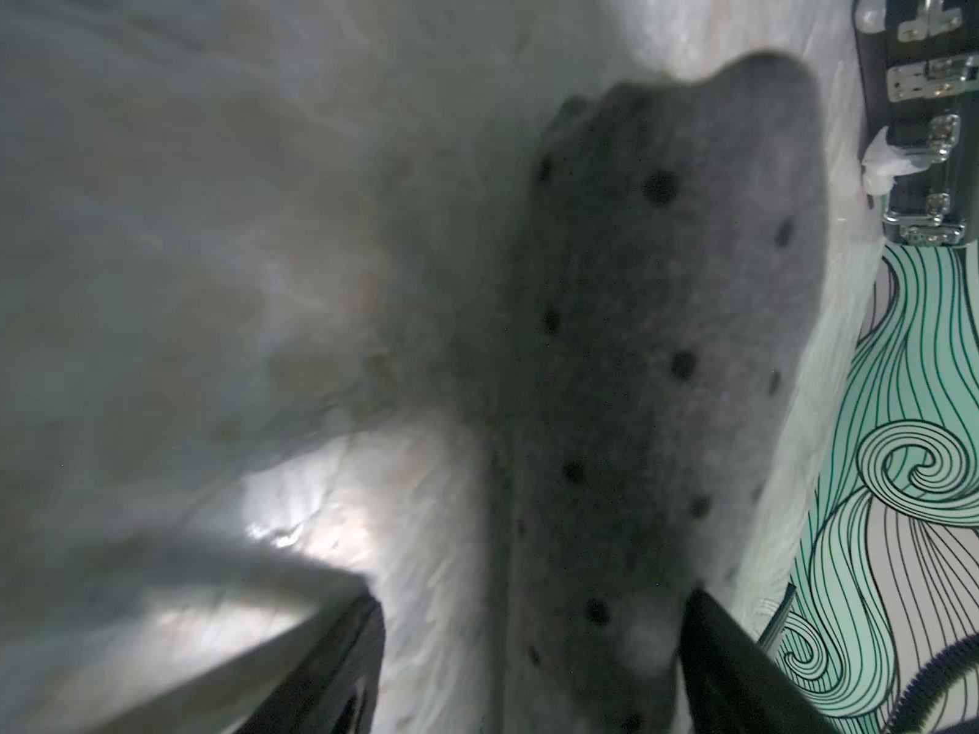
**Looking at this wrist-camera photo, should the end effector go up or down to be pointed right at the cloth @ 645,380?**
up

**Before approaching the black hard case @ 936,107, how far must I move horizontally and vertically to be lined up? No need to be exact.**
right 0.23 m; up 0.11 m

**From the fingertips, how far forward (along the gripper axis) is the black hard case @ 936,107? No need to be exact.**
0.21 m

